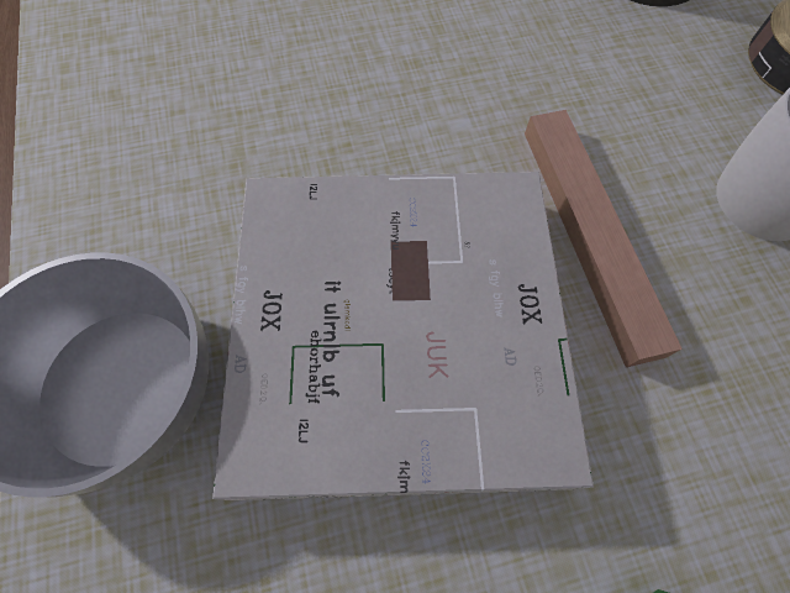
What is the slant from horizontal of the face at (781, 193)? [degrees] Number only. 87
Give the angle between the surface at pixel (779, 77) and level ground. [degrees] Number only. 90
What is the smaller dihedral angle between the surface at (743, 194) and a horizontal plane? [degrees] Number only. 83
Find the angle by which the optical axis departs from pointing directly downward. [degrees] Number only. 23
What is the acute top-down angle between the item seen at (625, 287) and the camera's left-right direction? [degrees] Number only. 76
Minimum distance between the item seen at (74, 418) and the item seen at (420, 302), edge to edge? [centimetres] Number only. 1.1
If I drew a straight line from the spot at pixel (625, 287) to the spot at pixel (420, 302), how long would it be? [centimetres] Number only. 12.8
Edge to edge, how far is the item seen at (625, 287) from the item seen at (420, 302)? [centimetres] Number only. 1.8
